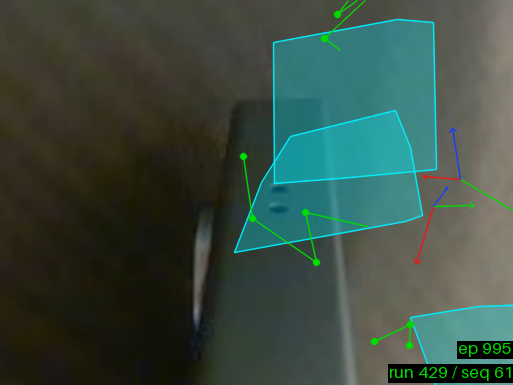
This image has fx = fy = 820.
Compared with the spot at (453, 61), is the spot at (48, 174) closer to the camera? Yep.
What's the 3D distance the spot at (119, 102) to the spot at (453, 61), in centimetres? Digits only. 4.4
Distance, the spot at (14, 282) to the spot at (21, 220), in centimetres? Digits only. 0.6
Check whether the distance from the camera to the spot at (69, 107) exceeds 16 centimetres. Nope.
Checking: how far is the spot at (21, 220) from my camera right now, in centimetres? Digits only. 7.2
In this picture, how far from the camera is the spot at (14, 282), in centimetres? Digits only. 7.4
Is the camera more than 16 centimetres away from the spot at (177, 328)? Nope.
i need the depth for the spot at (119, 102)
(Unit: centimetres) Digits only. 7.4
